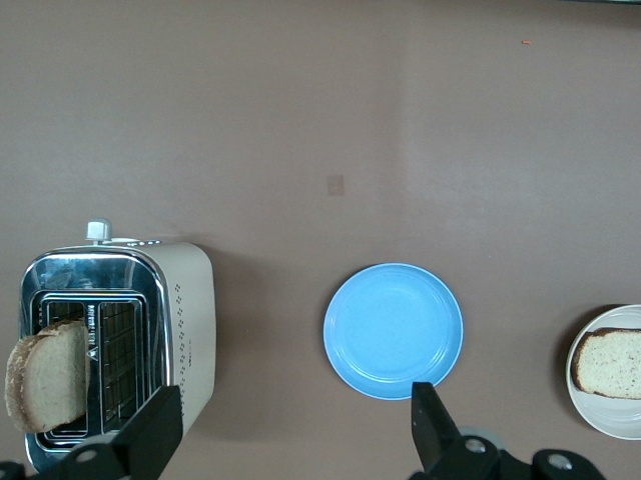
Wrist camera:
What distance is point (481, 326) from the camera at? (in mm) Roughly 575 mm from the viewpoint.
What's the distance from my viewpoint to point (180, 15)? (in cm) About 55.1 cm.
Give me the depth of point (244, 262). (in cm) Approximately 57.1 cm.
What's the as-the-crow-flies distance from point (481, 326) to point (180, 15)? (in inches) That's roughly 24.8 in.
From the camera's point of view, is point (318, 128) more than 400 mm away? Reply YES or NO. YES
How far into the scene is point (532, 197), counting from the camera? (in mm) 565 mm or so.
